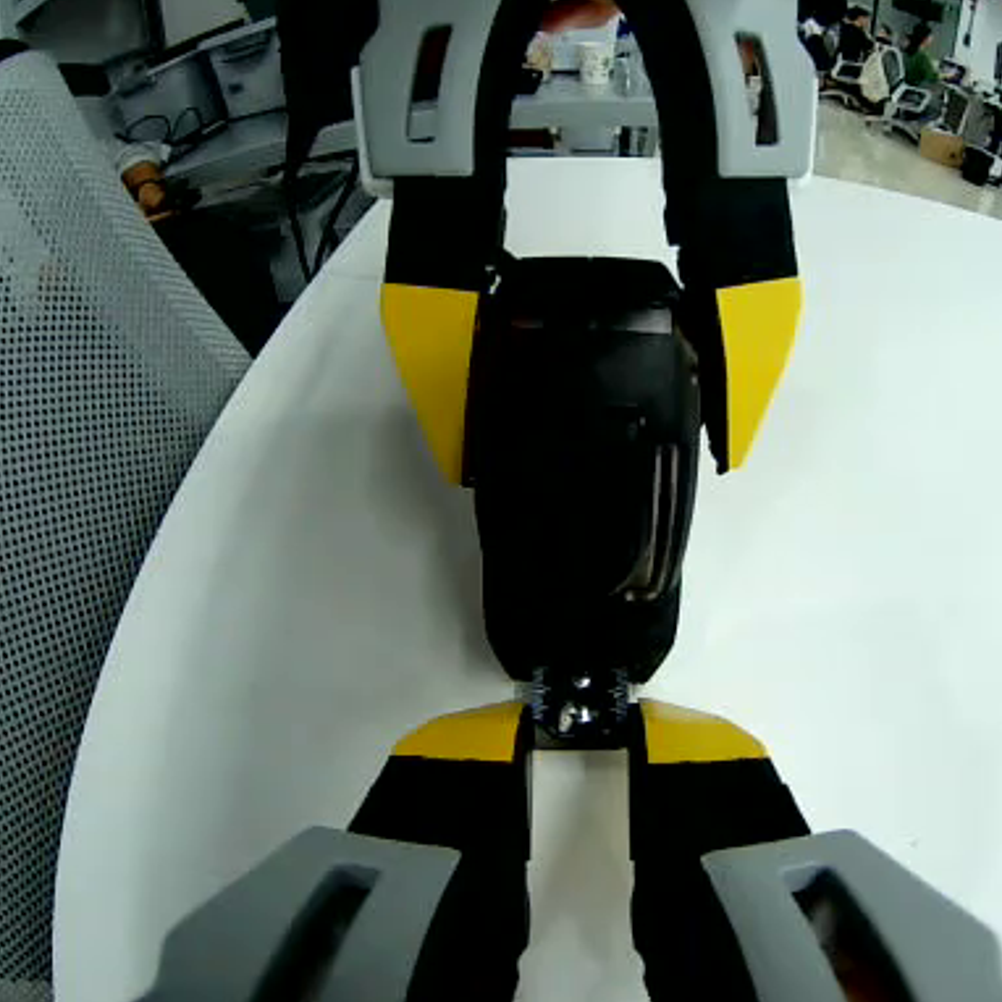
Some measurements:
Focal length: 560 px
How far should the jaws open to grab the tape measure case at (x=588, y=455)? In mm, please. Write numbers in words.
Forty-two millimetres
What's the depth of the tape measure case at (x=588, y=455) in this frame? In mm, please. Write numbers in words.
Ninety-six millimetres
